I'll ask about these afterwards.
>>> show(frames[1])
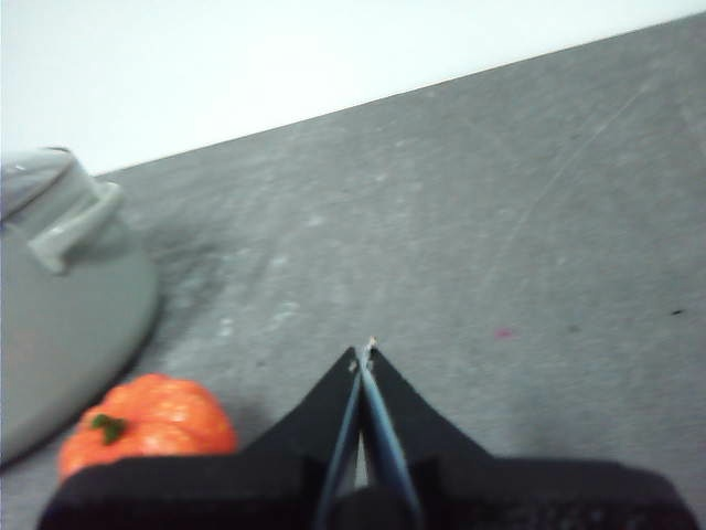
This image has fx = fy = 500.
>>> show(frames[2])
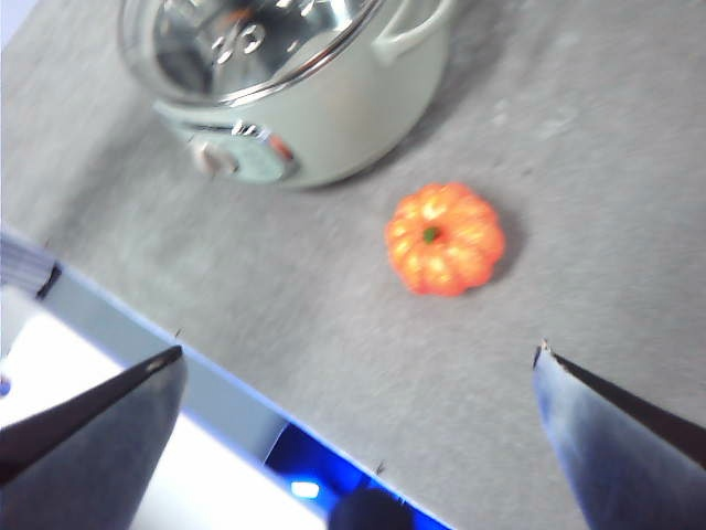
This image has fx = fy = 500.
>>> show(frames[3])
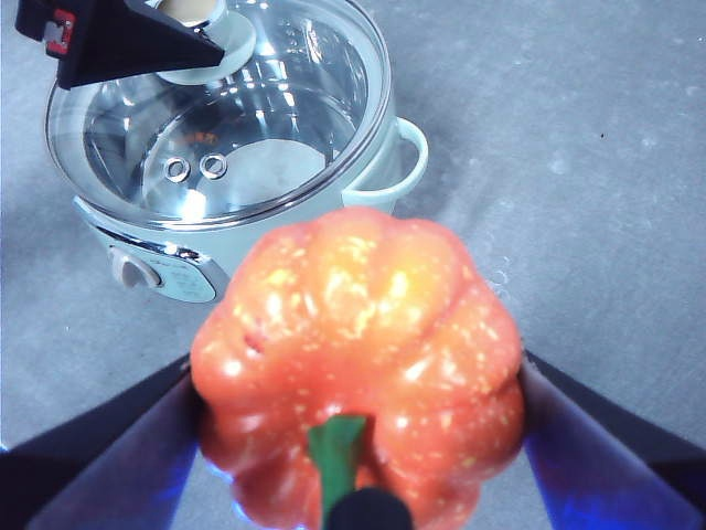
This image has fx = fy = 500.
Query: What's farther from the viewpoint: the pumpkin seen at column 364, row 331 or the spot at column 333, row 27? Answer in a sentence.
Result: My answer is the spot at column 333, row 27.
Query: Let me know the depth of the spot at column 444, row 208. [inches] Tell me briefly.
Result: Looks like 17.7 inches.
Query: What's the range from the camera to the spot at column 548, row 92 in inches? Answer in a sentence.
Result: The depth is 19.8 inches.
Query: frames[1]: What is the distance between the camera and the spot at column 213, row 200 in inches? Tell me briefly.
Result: Estimated at 23.5 inches.
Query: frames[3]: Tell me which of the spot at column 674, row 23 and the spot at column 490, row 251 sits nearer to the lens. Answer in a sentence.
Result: I'd say the spot at column 490, row 251.
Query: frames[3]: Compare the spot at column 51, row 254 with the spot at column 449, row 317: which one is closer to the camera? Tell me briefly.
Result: The spot at column 449, row 317, I think.
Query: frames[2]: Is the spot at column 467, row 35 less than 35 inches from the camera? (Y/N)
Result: Y
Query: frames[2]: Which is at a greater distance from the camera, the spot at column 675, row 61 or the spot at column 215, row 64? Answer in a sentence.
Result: The spot at column 215, row 64 is further.
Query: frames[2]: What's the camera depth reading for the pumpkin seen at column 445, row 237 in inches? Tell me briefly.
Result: Roughly 13.2 inches.
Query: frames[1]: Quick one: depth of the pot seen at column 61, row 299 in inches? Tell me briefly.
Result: Looks like 12.0 inches.
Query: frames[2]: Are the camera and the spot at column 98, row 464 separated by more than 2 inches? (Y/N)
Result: Y
